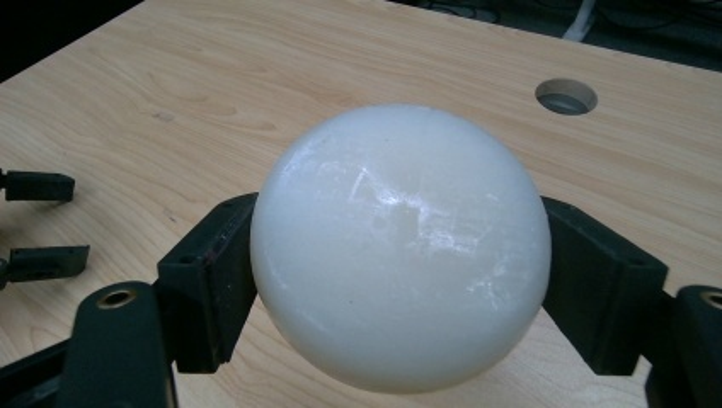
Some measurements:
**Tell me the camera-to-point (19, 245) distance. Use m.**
0.283

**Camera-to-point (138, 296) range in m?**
0.064

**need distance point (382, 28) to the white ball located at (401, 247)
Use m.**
0.400

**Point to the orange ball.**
not in view

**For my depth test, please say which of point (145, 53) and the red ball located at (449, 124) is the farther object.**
not found

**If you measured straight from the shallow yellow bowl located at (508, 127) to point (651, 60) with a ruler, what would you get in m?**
no shallow yellow bowl in this image

